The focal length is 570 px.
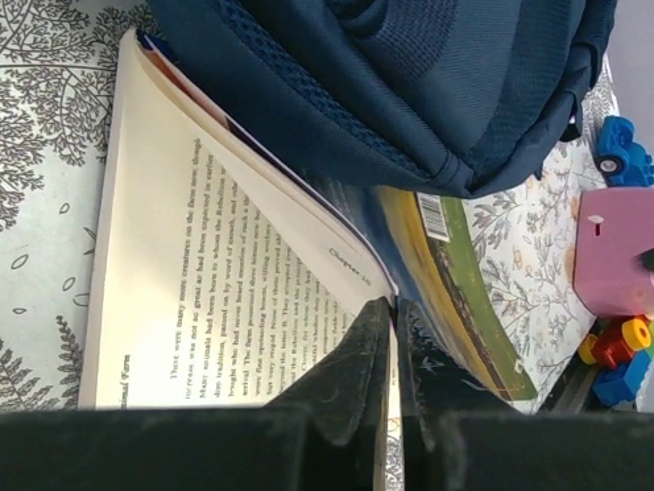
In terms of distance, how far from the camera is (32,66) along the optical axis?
7.61 inches

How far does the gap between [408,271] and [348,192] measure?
0.056 meters

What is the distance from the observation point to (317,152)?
0.203 m

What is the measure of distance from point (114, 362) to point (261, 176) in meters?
0.079

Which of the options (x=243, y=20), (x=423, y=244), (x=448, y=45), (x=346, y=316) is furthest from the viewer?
(x=423, y=244)

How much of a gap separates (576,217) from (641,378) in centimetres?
15.9

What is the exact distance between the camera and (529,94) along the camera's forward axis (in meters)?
0.290

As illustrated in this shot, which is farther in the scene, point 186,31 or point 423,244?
point 423,244

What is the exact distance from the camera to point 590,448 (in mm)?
31

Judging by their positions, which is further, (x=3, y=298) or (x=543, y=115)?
(x=543, y=115)

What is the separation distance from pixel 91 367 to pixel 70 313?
0.062 ft

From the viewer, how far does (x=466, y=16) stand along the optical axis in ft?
0.662

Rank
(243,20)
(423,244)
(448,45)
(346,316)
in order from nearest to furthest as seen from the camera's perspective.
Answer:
(243,20) → (448,45) → (346,316) → (423,244)

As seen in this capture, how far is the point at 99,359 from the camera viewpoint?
196mm

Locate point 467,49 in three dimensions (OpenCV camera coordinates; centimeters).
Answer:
(5.3, -7.3, 20.5)

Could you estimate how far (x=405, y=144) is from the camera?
201mm

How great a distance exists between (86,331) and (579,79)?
0.960 ft

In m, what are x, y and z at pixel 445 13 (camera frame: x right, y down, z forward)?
(0.041, -0.081, 0.192)

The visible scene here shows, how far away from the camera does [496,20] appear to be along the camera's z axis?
219mm

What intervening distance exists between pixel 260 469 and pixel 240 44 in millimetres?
159

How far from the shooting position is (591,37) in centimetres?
35.4

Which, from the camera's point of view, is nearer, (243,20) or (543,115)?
(243,20)

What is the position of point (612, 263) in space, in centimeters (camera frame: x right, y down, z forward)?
(24.9, 1.6, 46.6)
